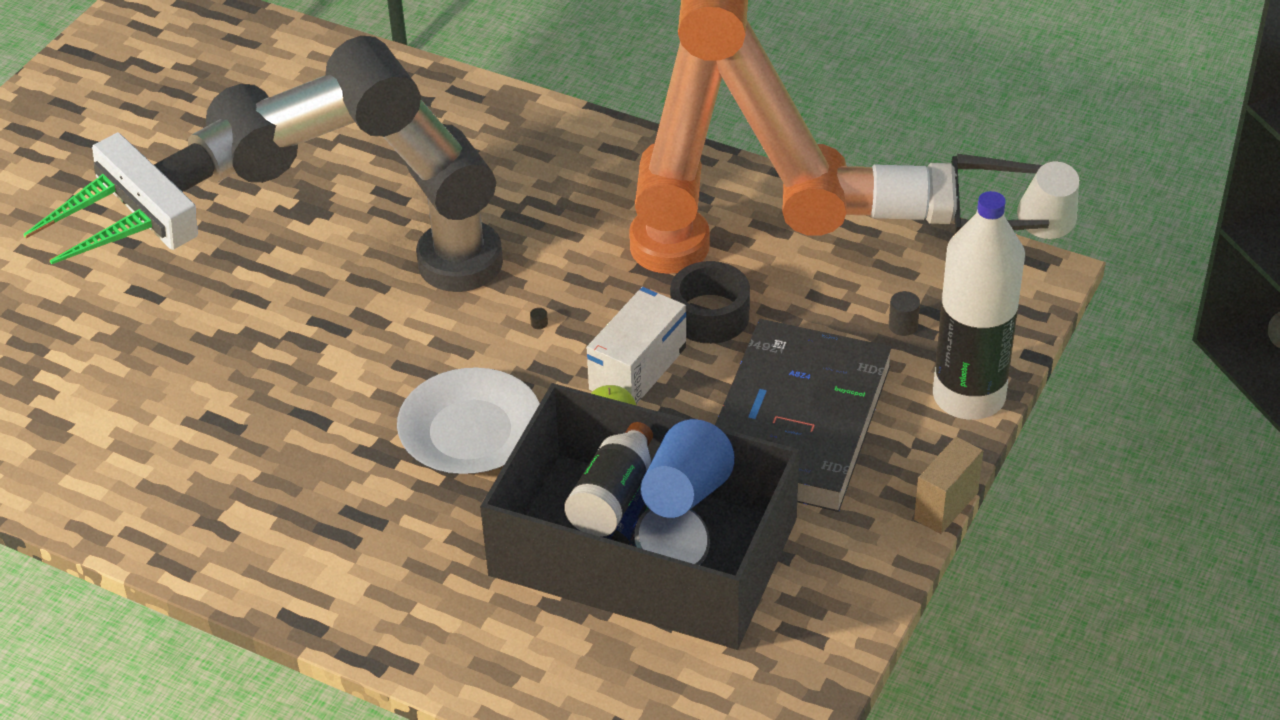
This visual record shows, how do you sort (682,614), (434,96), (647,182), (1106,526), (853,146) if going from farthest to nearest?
(853,146)
(1106,526)
(434,96)
(647,182)
(682,614)

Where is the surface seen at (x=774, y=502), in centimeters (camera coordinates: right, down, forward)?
(14.7, 15.5, 243.4)

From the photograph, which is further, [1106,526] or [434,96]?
[1106,526]

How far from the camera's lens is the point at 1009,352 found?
2624 mm

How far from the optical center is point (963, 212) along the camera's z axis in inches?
156.78

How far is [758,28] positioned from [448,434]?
190.9 cm

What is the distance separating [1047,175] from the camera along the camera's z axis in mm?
2760

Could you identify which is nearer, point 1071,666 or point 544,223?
point 544,223

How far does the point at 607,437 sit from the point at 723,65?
0.462 metres

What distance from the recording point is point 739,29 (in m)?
2.590

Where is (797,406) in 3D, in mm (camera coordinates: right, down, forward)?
(187, 55, 2651)

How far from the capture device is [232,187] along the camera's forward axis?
3.008 m

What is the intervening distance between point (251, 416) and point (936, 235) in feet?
2.983

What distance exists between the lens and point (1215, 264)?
3612 mm

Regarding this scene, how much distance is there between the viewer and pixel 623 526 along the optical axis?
97.59 inches

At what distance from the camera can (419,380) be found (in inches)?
108.07

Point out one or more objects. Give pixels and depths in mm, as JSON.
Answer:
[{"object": "cup", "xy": [687, 467], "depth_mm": 2418}, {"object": "cap", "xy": [538, 318], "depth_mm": 2791}]

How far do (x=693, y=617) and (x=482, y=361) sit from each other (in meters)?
0.502
